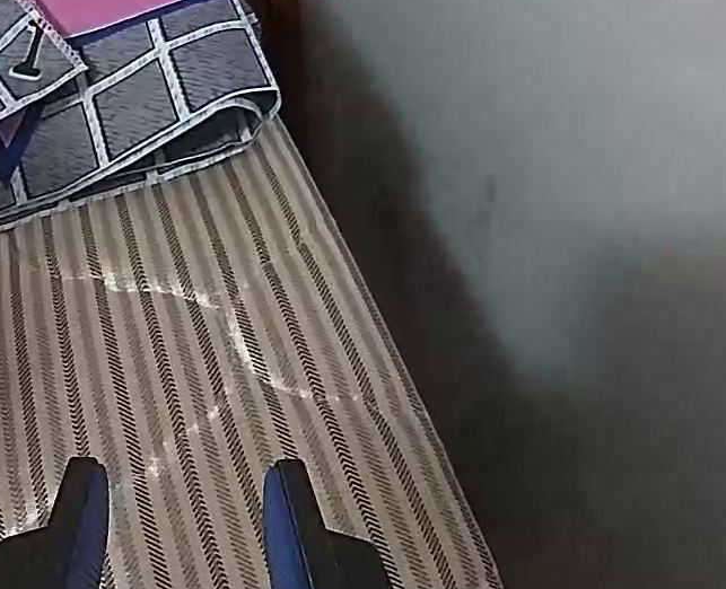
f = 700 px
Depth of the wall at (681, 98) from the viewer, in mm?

Looks like 234 millimeters.

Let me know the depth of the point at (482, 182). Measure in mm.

Roughly 393 millimeters.

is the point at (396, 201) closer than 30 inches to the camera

yes

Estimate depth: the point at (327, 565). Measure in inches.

It's 3.5 inches away.

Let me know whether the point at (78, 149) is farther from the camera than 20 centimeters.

yes

